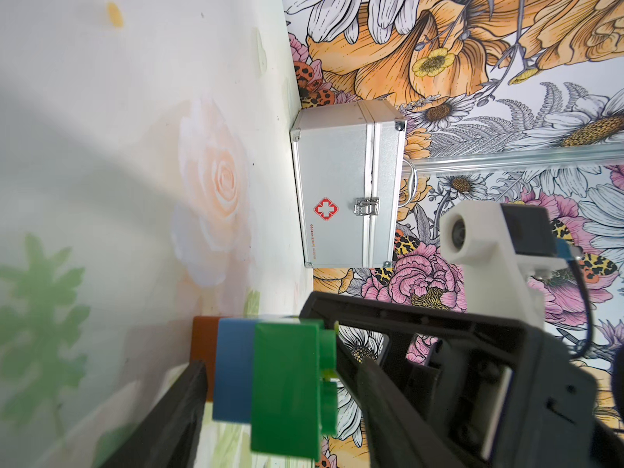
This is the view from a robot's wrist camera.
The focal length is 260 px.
* **the light blue bar located at (234, 371) to the point at (189, 55) dist:** 12 centimetres
* **deeper of the light blue bar located at (234, 371) and the silver metal case located at (344, 186):** the silver metal case
* **the point at (532, 24) vs the point at (107, 360) depth delta:** 36 centimetres
* **the point at (562, 123) farther than the point at (123, 80) by:** 58 centimetres
* **the silver metal case located at (344, 186) to the point at (562, 123) straight line:** 59 centimetres
* **the point at (189, 55) depth estimate:** 11 centimetres
* **true distance the point at (532, 24) to the point at (368, 180):** 33 centimetres
* **farther target (the point at (71, 195), the point at (368, 180)):** the point at (368, 180)
